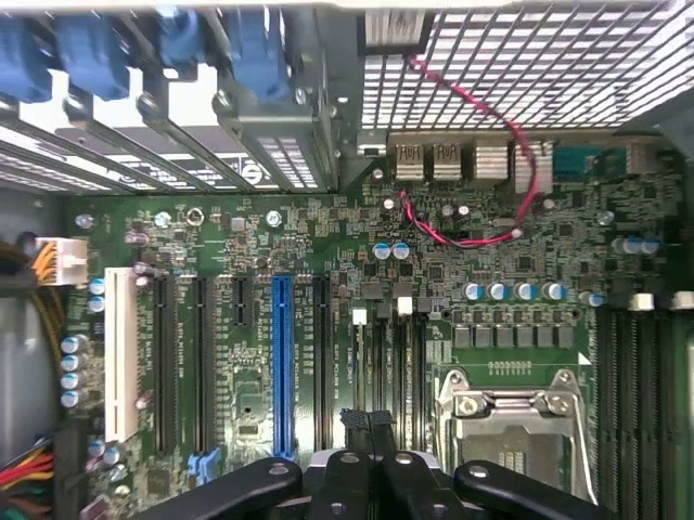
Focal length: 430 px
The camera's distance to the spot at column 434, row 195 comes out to 22.0 cm.
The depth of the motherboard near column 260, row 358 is 22.1 cm.
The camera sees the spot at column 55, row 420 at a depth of 21.9 cm.
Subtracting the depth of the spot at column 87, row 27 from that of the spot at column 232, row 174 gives 8.8 cm.
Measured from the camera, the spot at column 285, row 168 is 16.8 cm away.
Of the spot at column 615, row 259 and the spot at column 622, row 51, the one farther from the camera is the spot at column 615, row 259.
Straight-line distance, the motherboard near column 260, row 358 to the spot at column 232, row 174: 9.4 cm.
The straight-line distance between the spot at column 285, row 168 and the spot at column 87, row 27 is 8.1 cm.
